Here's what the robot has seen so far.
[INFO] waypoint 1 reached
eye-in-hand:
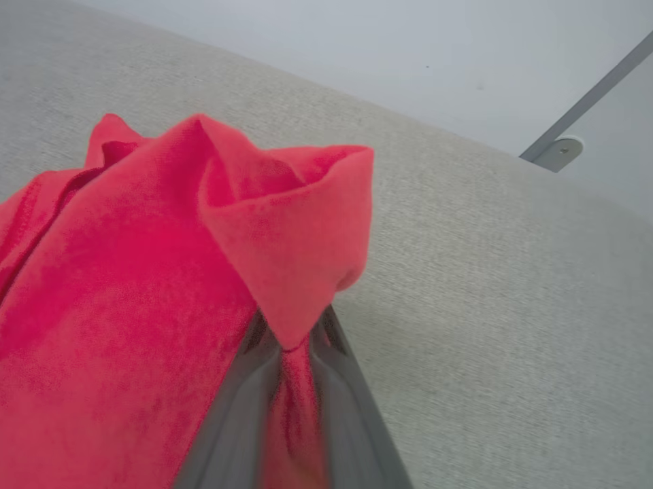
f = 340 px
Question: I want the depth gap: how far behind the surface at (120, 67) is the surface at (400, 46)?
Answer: 13.5 centimeters

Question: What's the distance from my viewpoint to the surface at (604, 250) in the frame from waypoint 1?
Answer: 27.8 centimeters

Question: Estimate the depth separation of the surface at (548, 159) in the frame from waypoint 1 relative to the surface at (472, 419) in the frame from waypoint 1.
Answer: 35.6 centimeters

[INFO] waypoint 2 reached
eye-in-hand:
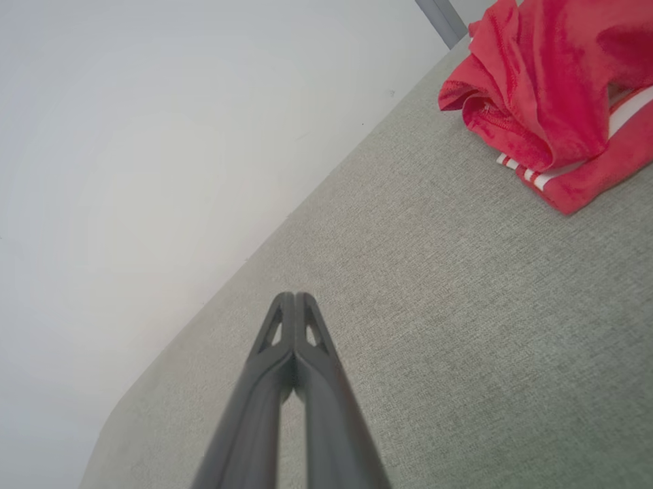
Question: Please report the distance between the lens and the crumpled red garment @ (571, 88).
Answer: 17.5 centimeters

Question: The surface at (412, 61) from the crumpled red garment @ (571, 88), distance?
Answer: 41.4 centimeters

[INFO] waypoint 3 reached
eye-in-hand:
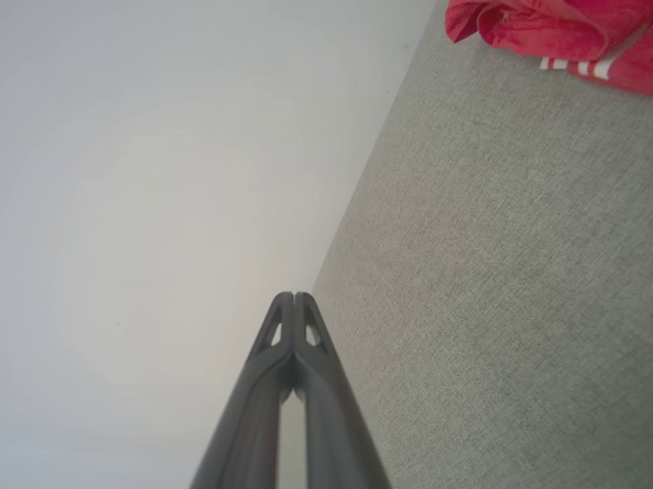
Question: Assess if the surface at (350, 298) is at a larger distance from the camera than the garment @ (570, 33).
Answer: yes

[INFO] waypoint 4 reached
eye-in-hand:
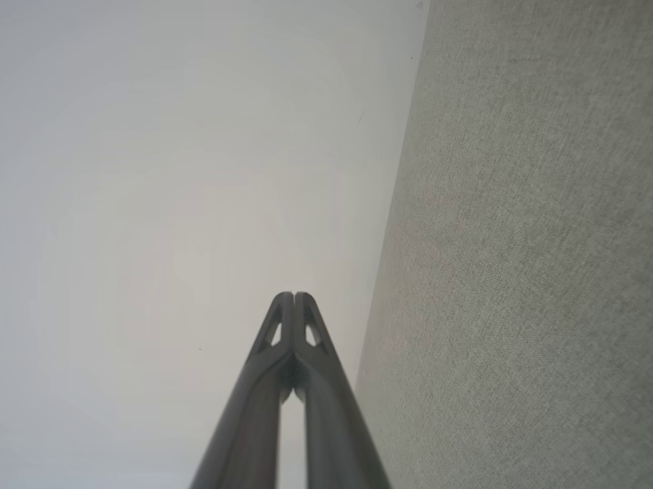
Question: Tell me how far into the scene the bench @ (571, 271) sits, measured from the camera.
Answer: 15.4 centimeters

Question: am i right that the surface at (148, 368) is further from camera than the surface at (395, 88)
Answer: yes

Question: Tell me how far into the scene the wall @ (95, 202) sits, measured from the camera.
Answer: 49.2 centimeters

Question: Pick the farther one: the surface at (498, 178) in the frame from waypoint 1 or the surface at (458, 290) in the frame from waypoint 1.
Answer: the surface at (498, 178) in the frame from waypoint 1

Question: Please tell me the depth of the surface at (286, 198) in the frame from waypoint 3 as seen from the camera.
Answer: 58.8 centimeters

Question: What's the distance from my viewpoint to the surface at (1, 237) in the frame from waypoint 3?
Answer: 47.6 centimeters

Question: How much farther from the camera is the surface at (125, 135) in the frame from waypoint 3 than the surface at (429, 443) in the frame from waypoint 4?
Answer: 17.8 centimeters

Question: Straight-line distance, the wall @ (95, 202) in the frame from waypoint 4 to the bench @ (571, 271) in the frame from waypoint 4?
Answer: 58.5 centimeters

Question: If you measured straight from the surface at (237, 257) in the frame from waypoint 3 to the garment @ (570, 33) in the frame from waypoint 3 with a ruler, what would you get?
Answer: 54.8 centimeters

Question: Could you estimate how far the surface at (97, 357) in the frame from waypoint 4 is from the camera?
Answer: 62.3 centimeters

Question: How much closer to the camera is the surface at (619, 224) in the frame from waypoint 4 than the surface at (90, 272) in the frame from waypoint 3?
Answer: 41.6 centimeters

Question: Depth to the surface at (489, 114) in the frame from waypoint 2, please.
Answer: 22.7 centimeters

